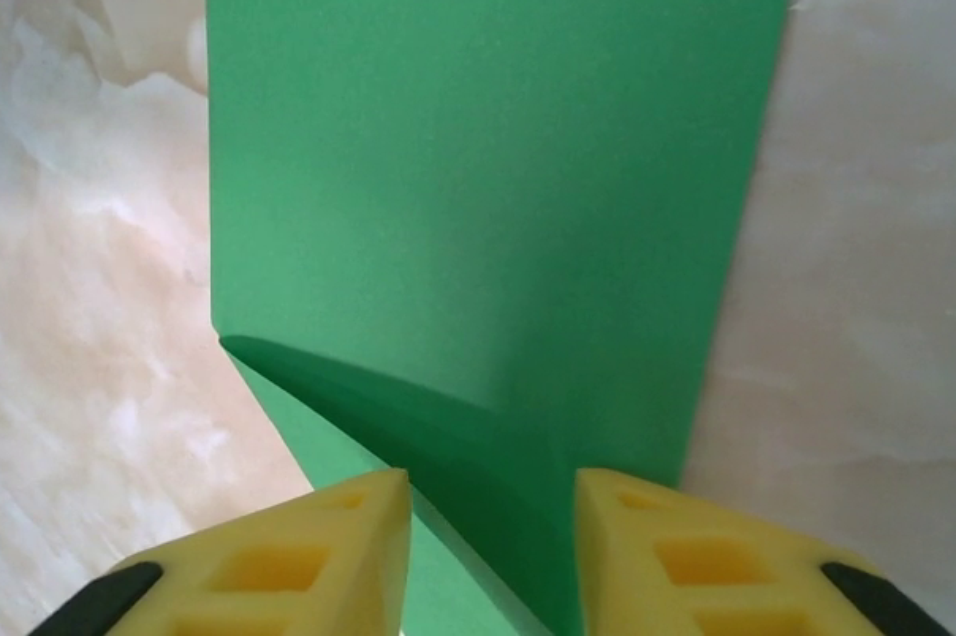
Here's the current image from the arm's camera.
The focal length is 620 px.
Q1. Move the jaws to point at the green paper at (x=491, y=86): how far each way, in inches? Round it. Just the number. Positive means right and down.
A1. [0, -2]

Q2. Determine if the end effector, advanced 2 inches along its pointing direction, would still be short of the green paper at (x=491, y=86).
A2. No

